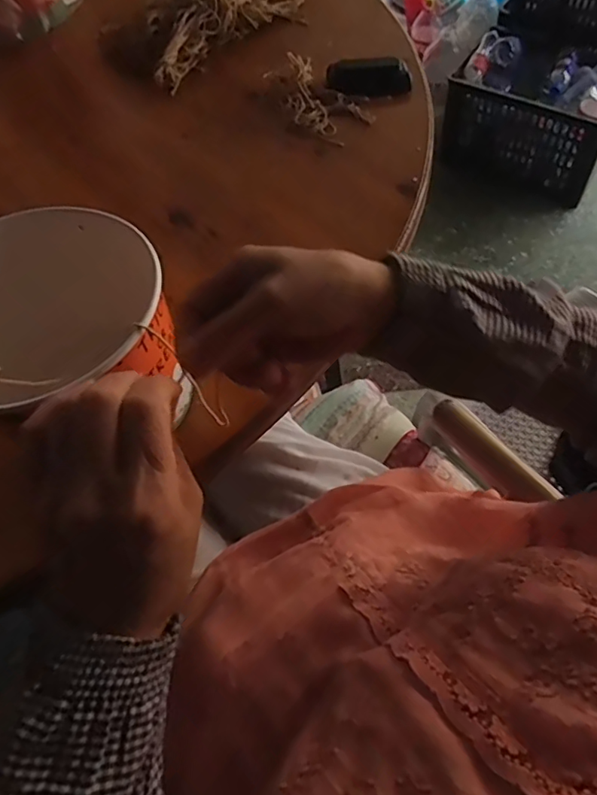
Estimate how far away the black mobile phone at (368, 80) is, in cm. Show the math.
Opposite edges: (324, 82), (411, 77)
Real span across the view ≈ 11.2 cm
Span in the image = √((411 − 324)² + (82 − 77)²) = 87 px
Focal length ≈ 530 px
Depth = focal length × real span / span in the image = 530 × 11.2 / 87 = 68.2 cm
